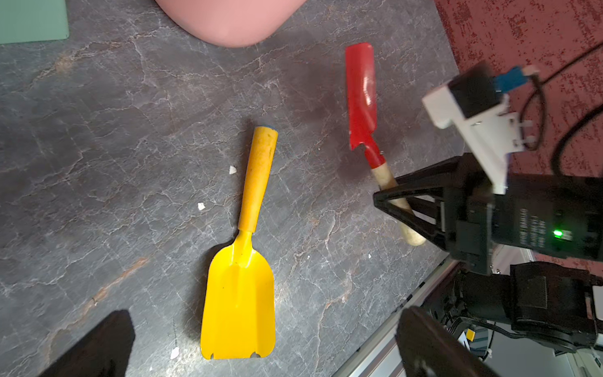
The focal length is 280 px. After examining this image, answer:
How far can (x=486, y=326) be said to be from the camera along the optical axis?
1.527ft

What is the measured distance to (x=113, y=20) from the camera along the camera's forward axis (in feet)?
0.745

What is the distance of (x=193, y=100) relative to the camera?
266mm

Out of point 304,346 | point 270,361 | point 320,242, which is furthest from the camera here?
point 320,242

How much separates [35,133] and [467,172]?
0.356 metres

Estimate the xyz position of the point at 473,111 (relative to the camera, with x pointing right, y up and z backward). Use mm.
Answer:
(127, 55, -224)

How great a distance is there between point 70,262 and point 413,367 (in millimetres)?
228

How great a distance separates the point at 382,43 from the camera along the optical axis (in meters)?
0.488

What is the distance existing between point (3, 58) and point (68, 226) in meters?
0.130

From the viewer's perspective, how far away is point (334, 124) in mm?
385

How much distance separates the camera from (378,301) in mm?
388

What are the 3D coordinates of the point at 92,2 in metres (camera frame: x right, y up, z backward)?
(-0.190, 0.158, -0.217)

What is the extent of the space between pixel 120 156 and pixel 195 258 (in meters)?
0.107

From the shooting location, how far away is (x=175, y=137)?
25.1 cm

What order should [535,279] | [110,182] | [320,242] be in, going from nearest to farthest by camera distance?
1. [110,182]
2. [320,242]
3. [535,279]

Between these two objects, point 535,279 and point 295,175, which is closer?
point 295,175

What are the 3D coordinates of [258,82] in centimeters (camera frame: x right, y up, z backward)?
(-5.2, 11.9, -31.7)

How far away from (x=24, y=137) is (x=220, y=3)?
0.597ft

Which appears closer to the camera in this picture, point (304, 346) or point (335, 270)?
point (304, 346)

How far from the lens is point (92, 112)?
0.687ft

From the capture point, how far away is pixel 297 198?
0.331 meters

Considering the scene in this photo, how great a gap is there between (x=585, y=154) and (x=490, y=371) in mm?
711

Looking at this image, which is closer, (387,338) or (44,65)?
(44,65)
